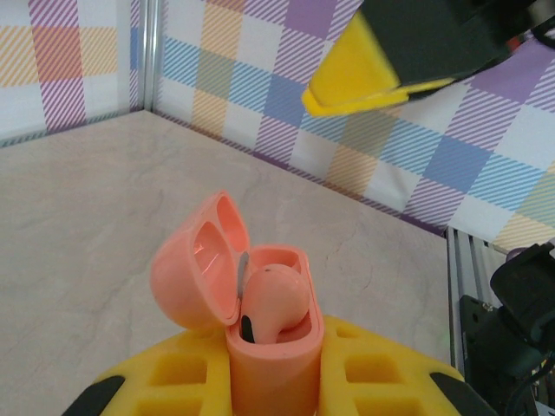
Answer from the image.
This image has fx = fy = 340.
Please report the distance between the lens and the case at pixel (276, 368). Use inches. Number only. 2.5
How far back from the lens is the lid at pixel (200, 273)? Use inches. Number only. 2.5
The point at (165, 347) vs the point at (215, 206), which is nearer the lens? point at (165, 347)
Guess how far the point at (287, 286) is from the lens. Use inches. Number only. 2.8
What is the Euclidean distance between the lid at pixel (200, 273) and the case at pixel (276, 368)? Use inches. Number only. 0.9
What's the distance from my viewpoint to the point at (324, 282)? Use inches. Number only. 18.0
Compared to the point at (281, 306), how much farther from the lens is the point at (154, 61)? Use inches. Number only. 27.3
